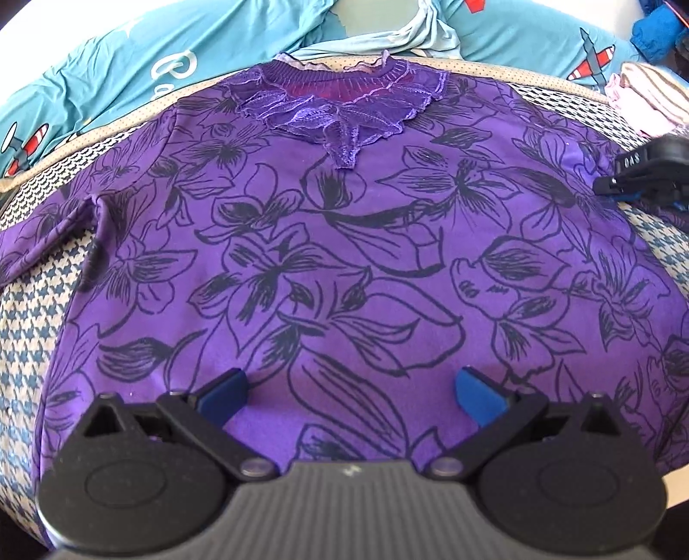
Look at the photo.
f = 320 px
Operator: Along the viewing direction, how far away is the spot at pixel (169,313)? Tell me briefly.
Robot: Maybe 170 millimetres.
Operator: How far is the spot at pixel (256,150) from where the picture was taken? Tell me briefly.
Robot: 249 millimetres.
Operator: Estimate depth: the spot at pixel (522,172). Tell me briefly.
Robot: That's 229 millimetres.
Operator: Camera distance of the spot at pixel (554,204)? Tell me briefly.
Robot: The spot at pixel (554,204) sits about 203 millimetres away.
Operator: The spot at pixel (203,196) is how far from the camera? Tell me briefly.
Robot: It's roughly 229 millimetres from the lens.
